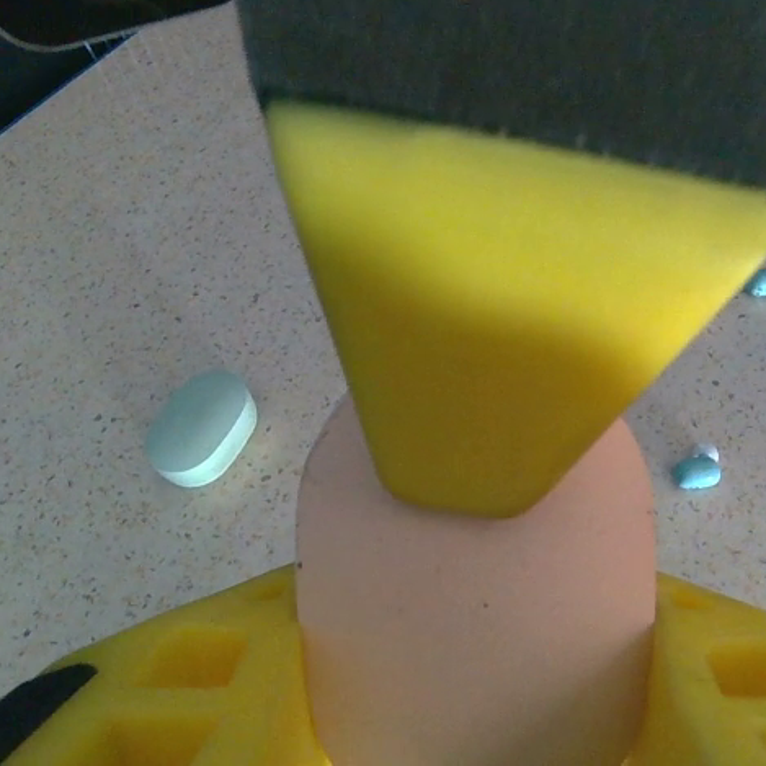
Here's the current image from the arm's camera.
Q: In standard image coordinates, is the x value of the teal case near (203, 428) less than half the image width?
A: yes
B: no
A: A: yes
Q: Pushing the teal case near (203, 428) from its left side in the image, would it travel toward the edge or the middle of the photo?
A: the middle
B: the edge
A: A: the middle
